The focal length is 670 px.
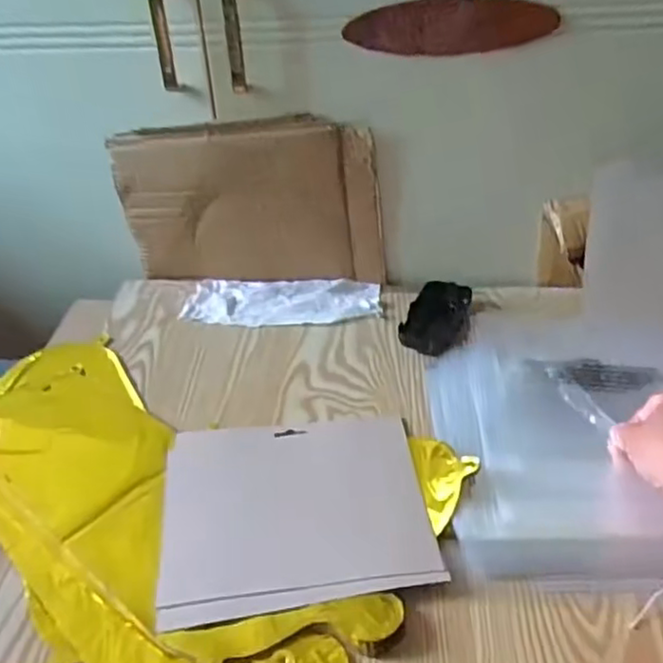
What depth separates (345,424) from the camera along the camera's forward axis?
0.591 m

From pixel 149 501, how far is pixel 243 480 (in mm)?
74

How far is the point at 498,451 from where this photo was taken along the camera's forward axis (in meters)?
0.539

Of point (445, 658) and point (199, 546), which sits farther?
point (199, 546)

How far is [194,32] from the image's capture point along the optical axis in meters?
0.651

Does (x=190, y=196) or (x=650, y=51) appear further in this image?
(x=190, y=196)

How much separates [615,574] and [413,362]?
10.30 inches

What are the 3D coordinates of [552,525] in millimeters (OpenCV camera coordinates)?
(161, 141, 485)

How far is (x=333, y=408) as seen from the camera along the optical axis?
0.608 m

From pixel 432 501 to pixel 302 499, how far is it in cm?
10.1

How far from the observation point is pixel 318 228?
0.753 metres

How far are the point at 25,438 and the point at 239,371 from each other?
200 millimetres

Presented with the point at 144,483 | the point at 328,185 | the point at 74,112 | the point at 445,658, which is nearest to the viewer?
the point at 445,658

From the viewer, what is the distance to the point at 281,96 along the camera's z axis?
0.662 m

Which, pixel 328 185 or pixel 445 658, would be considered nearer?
pixel 445 658

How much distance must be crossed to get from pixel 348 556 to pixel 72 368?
13.76 inches

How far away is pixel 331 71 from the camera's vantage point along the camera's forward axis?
71.1cm

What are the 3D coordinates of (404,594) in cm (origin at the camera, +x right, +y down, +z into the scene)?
(4.9, 17.5, 44.5)

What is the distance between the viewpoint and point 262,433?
0.581 m

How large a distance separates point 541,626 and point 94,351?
48.9 centimetres

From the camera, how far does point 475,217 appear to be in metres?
0.764

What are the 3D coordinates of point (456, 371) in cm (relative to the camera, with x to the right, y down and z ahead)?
(11.6, 3.8, 62.0)

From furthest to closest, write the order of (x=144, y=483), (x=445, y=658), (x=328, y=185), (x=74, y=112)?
(x=74, y=112), (x=328, y=185), (x=144, y=483), (x=445, y=658)
